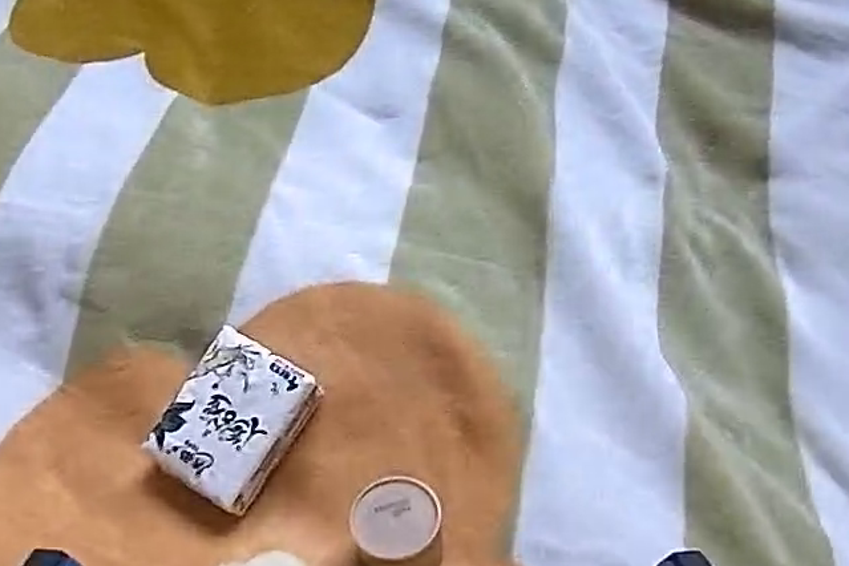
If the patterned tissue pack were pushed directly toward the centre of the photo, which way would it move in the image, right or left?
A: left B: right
B: right
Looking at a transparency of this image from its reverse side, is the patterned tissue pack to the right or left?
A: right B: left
A: right
